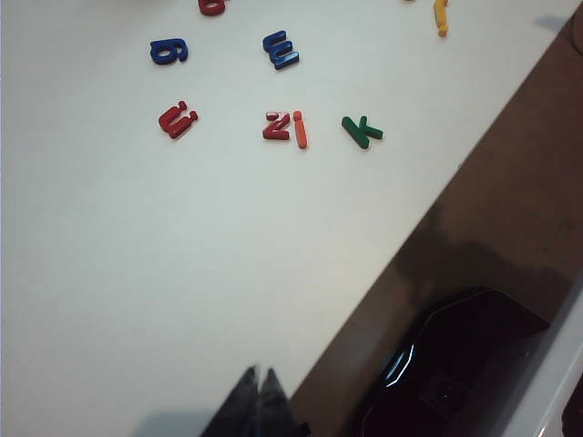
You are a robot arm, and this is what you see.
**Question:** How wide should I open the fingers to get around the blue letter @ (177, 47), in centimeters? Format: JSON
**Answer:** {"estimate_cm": 2.1}

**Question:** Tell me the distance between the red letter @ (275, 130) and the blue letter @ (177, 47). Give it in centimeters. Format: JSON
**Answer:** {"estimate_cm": 12.6}

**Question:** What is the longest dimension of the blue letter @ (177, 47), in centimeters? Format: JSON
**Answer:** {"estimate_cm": 3.2}

